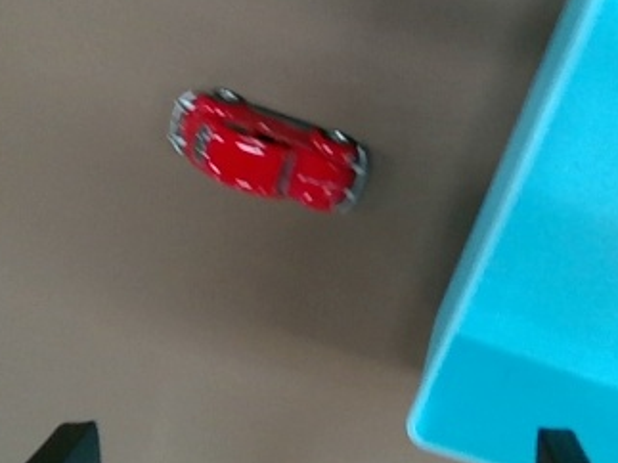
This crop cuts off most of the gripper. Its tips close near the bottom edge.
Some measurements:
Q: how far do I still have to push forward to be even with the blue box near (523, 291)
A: Around 30.5 centimeters
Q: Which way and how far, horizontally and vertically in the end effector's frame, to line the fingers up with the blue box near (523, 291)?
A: Right by 10.9 centimeters and down by 4.9 centimeters
